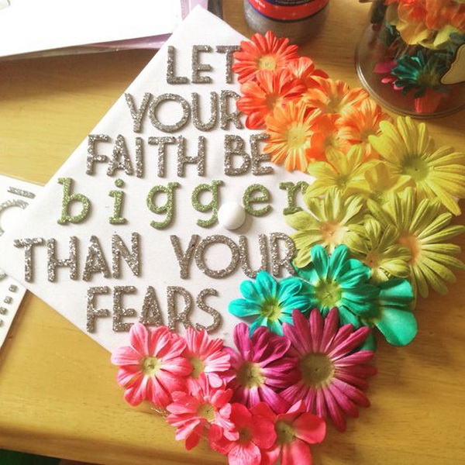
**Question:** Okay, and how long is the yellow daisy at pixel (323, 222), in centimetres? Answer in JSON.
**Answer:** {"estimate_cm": 6.9}

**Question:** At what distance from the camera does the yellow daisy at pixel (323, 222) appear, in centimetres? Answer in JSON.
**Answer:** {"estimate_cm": 66.1}

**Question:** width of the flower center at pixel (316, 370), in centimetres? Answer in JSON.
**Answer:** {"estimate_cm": 2.5}

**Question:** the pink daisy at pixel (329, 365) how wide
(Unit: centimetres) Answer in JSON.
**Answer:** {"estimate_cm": 9.2}

